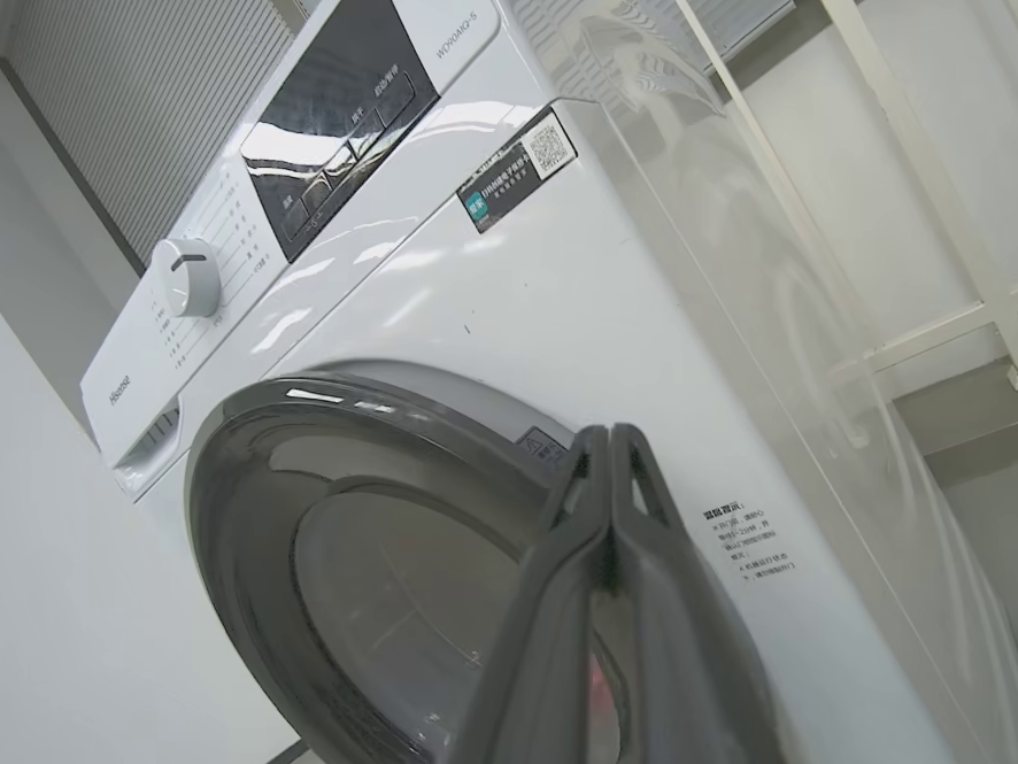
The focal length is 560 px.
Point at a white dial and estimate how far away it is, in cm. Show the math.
Pixel: (186, 279)
Opposite edges: (183, 237), (185, 317)
Apparent size = √((185 − 183)² + (317 − 237)²) = 80 px
Actual size ≈ 5.9 cm
Depth = focal length × actual size ÷ apparent size = 560 × 5.9 ÷ 80 = 41.3 cm
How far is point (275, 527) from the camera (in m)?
0.437
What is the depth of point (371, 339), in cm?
33.9
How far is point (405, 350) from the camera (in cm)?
33.1
